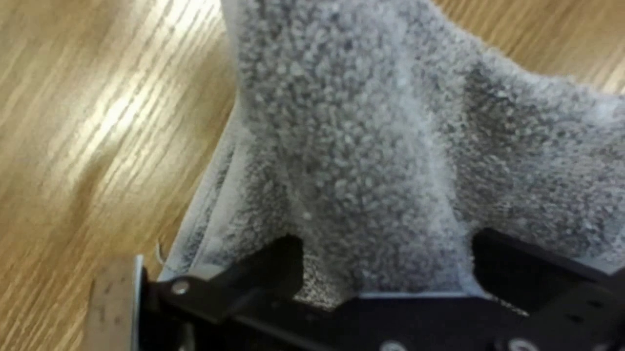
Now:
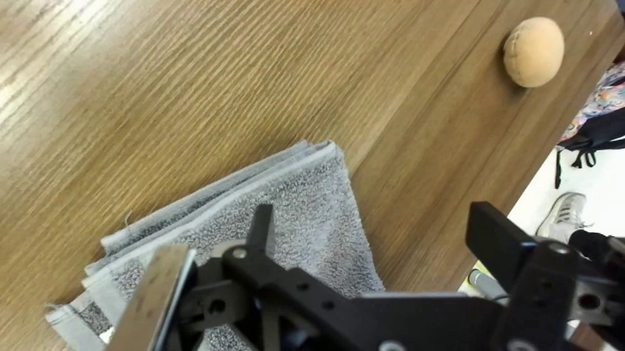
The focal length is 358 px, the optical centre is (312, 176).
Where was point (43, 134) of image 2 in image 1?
[73, 159]
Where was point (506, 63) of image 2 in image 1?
out of view
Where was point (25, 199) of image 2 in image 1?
[66, 255]
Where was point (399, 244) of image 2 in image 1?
out of view
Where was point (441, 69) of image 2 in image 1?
out of view
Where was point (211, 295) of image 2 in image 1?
on the gripper
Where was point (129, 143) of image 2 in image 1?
[189, 157]
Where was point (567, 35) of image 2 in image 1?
out of view
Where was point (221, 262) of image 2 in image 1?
on the gripper
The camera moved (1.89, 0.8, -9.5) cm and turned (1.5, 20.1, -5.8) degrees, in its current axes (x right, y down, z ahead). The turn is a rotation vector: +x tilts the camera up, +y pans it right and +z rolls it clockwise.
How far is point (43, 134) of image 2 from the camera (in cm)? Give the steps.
Same point in image 1: (73, 159)
Lens distortion: small
With the camera's turn undone = (73, 159) rotated by (-1.5, -20.1, 5.8) degrees = (-172, 122)
Parallax in x = -172 - 43 = -215 px
Pixels from centre = -172 - 312 = -484 px
Depth = (focal length × move right - pixels from centre × move ahead) / parallax = (358 × 1.89 - (-484) × (-9.5)) / (-215) = (676.62 - 4598) / (-215) = -3921.38 / (-215) = 18.2 cm
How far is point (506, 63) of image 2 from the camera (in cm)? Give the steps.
Same point in image 1: out of view, so can't triangulate
Depth ≈ 27.7 cm
